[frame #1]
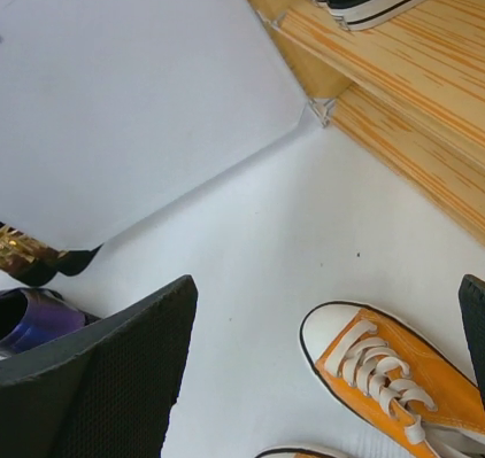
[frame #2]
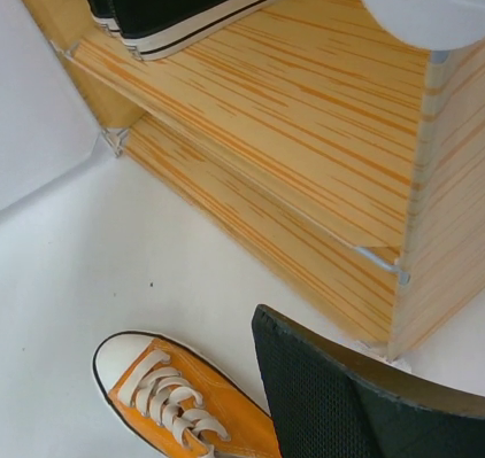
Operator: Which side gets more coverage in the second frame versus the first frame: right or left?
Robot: right
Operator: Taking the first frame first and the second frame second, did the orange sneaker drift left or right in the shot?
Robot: left
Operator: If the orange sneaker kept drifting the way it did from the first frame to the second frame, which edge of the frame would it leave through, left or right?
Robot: left
